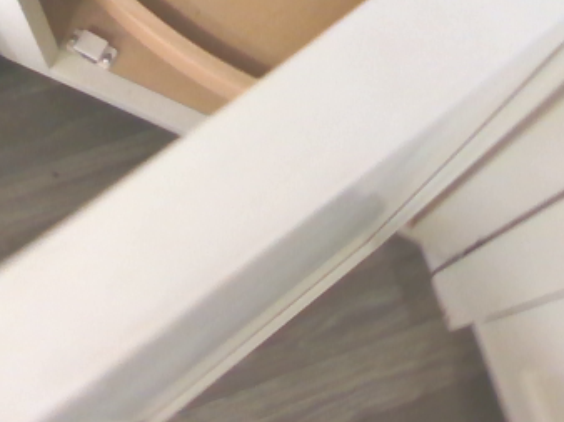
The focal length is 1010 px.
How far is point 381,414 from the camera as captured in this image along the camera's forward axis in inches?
35.96

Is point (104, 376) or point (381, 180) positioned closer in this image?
point (104, 376)

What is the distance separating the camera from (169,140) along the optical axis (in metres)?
0.945

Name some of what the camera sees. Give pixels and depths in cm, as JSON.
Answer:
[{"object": "small metal catch", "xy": [89, 47], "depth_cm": 84.7}]

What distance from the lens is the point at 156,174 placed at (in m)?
0.142

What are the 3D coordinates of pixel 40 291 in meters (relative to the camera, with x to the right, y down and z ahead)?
(-0.032, 0.011, 0.137)

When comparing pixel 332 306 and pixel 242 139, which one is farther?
pixel 332 306

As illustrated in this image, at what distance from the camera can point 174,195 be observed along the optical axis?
0.464ft

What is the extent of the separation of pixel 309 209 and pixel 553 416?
2.297 ft

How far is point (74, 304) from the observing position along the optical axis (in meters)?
0.137

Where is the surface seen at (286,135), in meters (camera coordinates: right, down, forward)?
(0.001, -0.011, 0.144)

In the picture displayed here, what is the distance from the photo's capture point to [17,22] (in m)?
0.768

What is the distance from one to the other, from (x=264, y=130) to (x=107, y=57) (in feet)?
2.400

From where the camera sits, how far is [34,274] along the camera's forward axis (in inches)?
5.41

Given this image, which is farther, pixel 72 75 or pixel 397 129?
pixel 72 75

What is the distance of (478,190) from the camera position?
2.439 feet

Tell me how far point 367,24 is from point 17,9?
0.632m

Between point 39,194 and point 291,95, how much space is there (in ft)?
2.662
